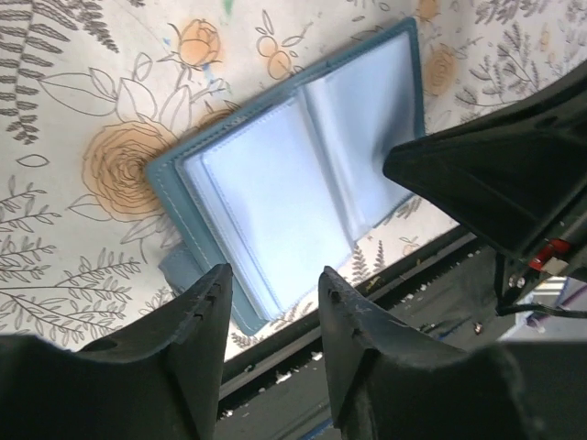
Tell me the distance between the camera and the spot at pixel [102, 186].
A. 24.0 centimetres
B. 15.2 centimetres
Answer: B.
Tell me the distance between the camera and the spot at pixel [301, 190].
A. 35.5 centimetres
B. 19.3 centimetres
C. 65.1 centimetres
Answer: B.
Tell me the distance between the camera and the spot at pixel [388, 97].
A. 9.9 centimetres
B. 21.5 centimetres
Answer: B.
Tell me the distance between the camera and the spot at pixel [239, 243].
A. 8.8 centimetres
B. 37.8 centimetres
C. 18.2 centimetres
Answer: C.
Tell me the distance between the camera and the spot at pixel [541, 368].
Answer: 3.3 centimetres
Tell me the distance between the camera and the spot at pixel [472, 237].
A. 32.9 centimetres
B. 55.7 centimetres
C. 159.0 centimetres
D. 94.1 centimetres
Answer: A.
